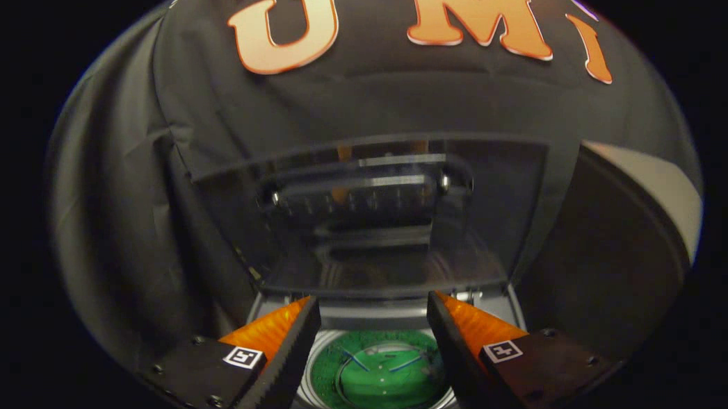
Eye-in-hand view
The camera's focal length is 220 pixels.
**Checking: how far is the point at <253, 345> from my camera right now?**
Around 7.6 centimeters.

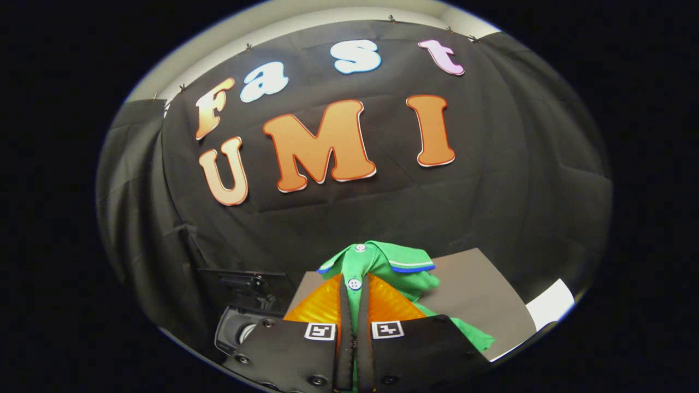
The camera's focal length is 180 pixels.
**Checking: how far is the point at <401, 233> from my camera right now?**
Around 69.3 centimeters.

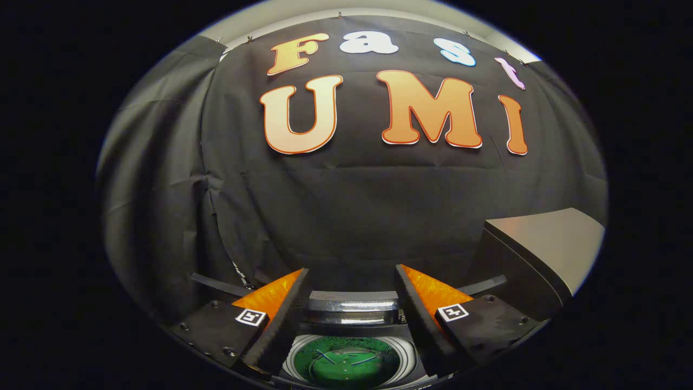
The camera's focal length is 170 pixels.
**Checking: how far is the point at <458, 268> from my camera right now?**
Around 61.1 centimeters.

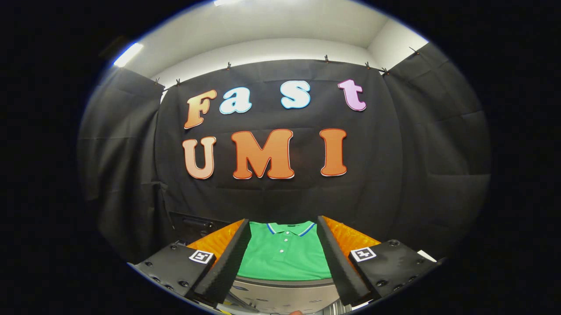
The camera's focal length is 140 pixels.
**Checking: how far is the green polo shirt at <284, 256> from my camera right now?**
Around 28.5 centimeters.

